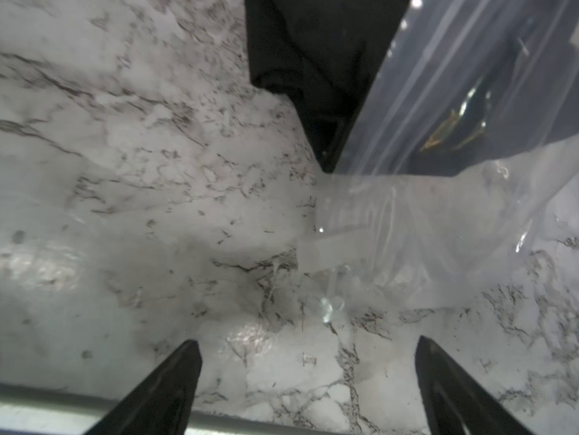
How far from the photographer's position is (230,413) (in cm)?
13.6

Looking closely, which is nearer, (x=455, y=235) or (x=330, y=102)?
(x=330, y=102)

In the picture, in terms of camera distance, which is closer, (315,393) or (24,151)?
(24,151)

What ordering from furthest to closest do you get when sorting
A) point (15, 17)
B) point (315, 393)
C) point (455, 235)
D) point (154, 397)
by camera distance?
point (455, 235), point (315, 393), point (15, 17), point (154, 397)

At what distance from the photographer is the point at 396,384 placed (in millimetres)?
170

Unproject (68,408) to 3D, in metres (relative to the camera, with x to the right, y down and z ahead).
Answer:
(-0.089, 0.073, 0.113)

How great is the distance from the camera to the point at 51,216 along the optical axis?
11.1 centimetres

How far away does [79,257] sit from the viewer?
0.114m

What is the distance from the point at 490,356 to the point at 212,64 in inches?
11.06

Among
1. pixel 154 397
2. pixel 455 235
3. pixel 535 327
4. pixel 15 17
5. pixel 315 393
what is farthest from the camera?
pixel 535 327

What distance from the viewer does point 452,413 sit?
0.077 meters

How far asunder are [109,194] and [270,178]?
0.071 m

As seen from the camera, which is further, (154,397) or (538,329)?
(538,329)

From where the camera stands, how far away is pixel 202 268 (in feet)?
0.422

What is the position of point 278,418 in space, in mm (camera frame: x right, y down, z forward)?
(-5, 103, 144)

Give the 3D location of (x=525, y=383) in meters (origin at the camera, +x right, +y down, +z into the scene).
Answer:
(0.215, 0.140, 0.218)

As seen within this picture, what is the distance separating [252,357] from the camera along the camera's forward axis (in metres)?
0.138

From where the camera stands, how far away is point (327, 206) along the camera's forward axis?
5.83 inches

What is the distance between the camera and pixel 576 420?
24.9 cm

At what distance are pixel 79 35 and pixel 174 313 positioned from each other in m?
0.118

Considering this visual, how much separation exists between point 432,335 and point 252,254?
0.145 metres

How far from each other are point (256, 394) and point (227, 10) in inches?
7.25

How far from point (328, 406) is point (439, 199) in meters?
0.146
